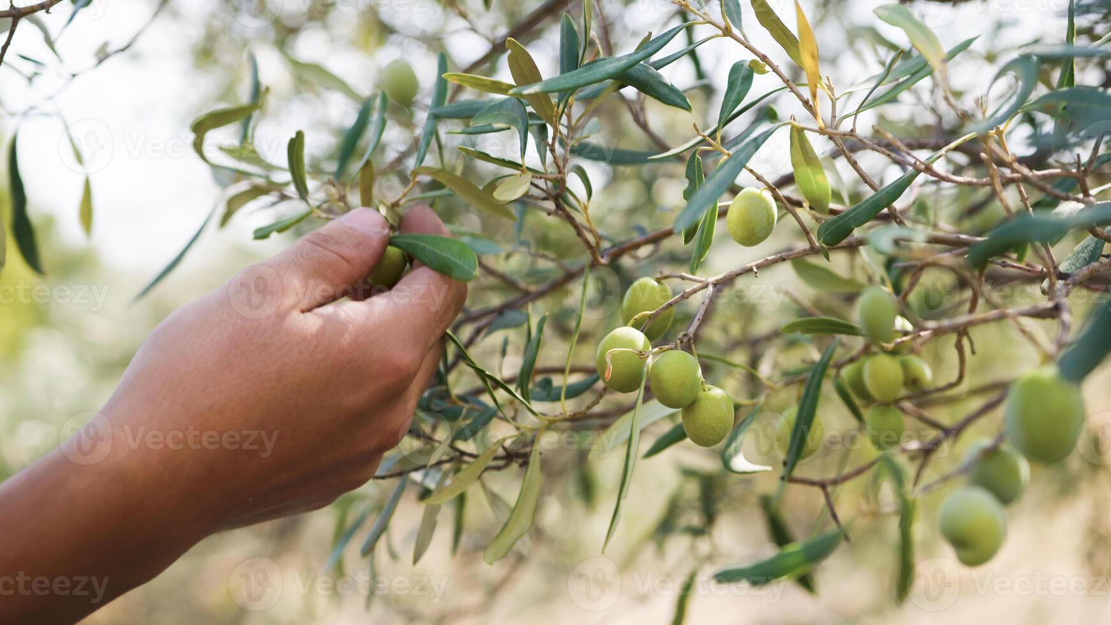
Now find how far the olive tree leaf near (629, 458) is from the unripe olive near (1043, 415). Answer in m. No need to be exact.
It's about 0.12m.
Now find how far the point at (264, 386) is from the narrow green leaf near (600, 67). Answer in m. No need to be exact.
It's about 0.16m.
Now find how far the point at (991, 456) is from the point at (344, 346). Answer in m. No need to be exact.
It's about 0.21m.
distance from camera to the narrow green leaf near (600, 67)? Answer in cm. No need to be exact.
Its depth is about 28cm.
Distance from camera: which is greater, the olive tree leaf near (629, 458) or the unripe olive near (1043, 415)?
the olive tree leaf
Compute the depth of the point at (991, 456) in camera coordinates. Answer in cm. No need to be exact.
Maybe 22cm.
